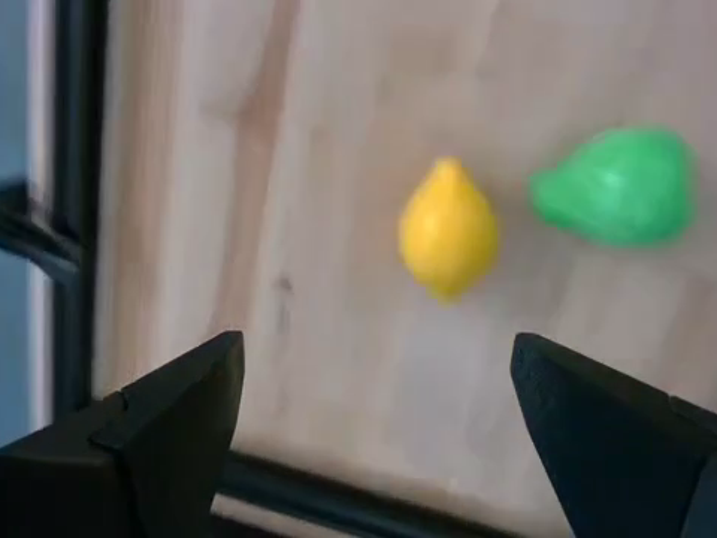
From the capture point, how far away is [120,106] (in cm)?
25.4

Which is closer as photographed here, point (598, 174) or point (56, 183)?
point (598, 174)

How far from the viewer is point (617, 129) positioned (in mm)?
221

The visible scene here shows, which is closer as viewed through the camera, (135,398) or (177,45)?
(135,398)

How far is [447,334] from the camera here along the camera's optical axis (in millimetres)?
262

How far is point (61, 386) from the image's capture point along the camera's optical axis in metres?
0.31

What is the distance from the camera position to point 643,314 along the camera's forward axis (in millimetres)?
242

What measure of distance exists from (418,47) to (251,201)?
0.370ft

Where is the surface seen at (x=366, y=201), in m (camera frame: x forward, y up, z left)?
(0.248, 0.035, -0.004)

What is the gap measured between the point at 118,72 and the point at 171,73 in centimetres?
2.9

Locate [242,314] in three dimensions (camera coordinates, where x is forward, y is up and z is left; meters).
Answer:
(0.277, -0.026, 0.067)

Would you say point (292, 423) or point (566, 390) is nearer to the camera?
point (566, 390)

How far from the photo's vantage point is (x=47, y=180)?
0.849 feet

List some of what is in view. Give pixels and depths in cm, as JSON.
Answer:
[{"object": "yellow lemon", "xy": [447, 230], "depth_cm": 20.8}, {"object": "bright green fruit", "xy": [611, 186], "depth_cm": 18.5}]

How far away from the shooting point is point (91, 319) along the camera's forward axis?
29.4 cm

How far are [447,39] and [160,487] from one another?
21.7 cm

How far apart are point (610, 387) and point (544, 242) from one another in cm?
17.2

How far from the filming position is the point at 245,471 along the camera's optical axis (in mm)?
303
